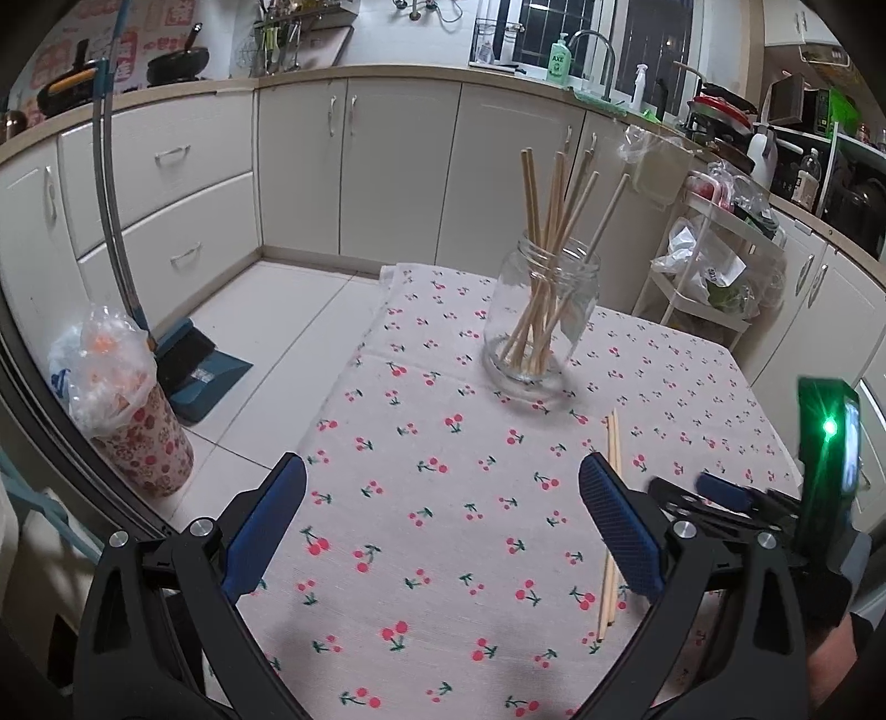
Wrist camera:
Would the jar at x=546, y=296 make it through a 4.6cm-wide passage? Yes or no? no
